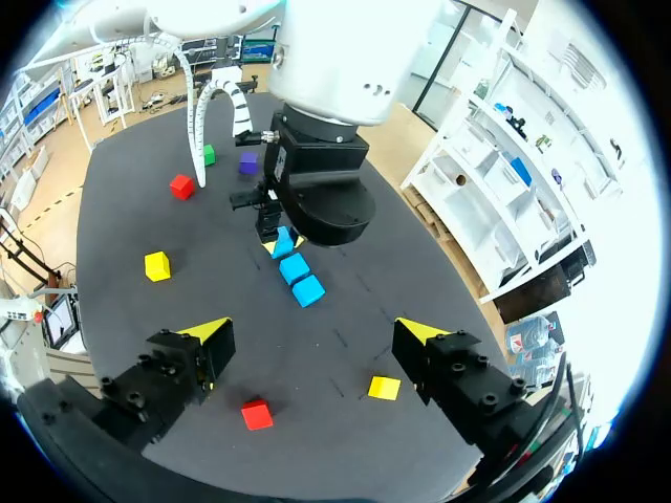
the surface at (403, 105) depth value = 291 cm
range delta the surface at (161, 308) minus the surface at (341, 233) = 9 cm
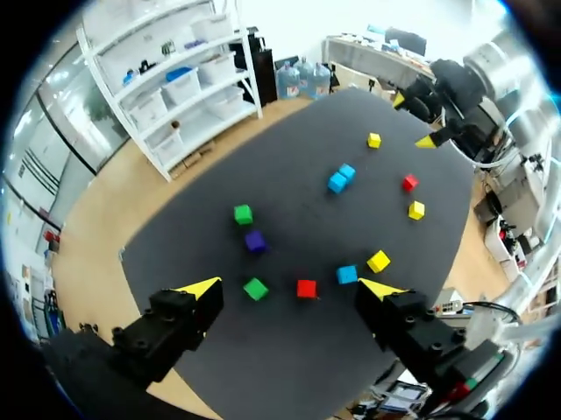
the surface at (189, 206) depth value = 43 cm
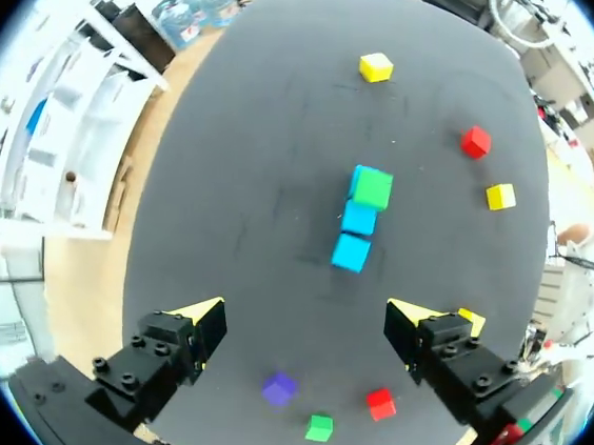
the surface at (281, 278) depth value = 25 cm
